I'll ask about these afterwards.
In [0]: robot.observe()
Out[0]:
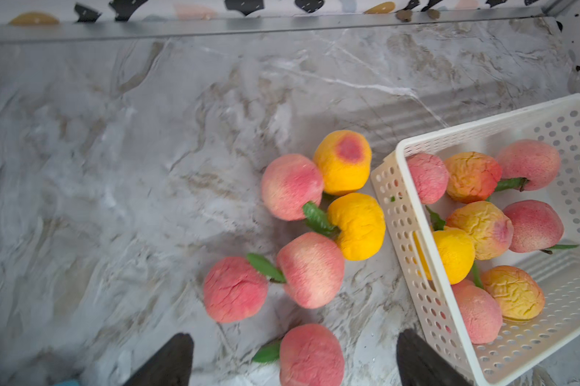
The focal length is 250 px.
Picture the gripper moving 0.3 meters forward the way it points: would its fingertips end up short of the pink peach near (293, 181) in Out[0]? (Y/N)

N

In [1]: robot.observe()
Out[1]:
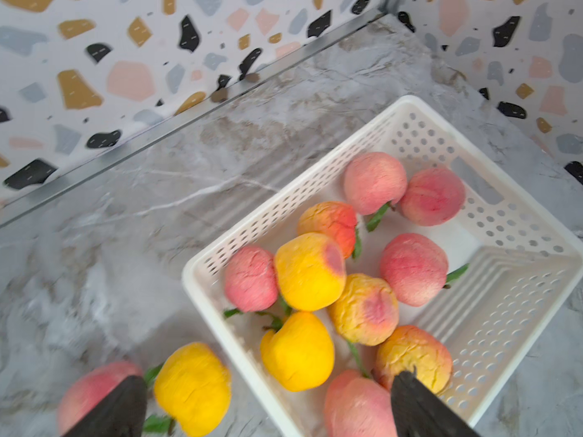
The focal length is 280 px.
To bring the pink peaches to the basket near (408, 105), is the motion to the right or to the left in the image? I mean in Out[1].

right

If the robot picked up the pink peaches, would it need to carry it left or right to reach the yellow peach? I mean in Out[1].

right

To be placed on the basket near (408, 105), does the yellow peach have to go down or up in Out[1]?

up

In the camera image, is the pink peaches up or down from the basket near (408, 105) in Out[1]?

down

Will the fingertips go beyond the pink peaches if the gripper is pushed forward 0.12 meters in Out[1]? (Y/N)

Y

